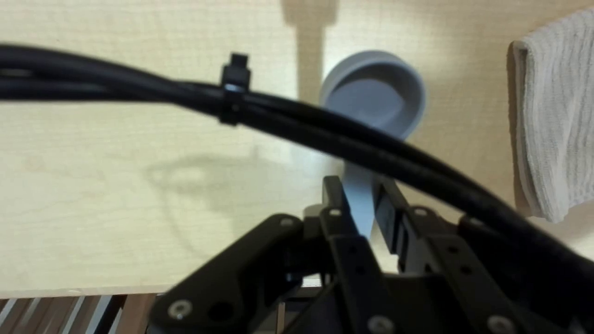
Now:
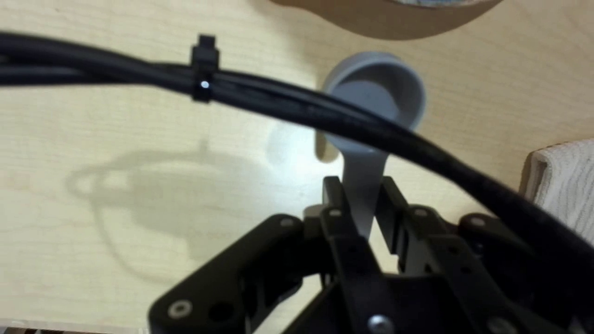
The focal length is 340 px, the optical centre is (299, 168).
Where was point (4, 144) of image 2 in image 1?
[13, 132]
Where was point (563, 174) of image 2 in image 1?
[548, 58]
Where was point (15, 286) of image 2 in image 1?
[62, 260]
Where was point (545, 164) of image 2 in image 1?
[525, 51]
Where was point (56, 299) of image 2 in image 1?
[98, 267]
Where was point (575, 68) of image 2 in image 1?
out of view
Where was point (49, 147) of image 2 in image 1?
[49, 128]
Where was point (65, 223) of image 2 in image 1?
[83, 197]
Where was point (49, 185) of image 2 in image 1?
[60, 163]
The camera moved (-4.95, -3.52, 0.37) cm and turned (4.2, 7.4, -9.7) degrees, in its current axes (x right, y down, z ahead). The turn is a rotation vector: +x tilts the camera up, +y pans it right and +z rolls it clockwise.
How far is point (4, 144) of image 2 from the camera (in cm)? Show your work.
Same point in image 1: (13, 132)
Lens distortion: small
Corrected for the turn = (13, 132) rotated by (-4.2, -7.4, 9.7) degrees = (-58, 97)
Shift in x = -58 - 4 = -62 px
Pixels from centre = -58 - 299 = -357 px
Depth = (focal length * move right - pixels from centre * move ahead) / shift = (340 * (-4.95) - (-357) * 0.37) / (-62) = (-1683 - (-132.09)) / (-62) = -1550.91 / (-62) = 25.0 cm
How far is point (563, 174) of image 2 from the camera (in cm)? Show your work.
Same point in image 1: (548, 58)
Lens distortion: small
Corrected for the turn = (548, 58) rotated by (-4.2, -7.4, 9.7) degrees = (494, 128)
Shift in x = 494 - 563 = -69 px
Pixels from centre = 494 - 299 = 195 px
Depth = (focal length * move right - pixels from centre * move ahead) / shift = (340 * (-4.95) - 195 * 0.37) / (-69) = (-1683 - 72.15) / (-69) = -1755.15 / (-69) = 25.4 cm
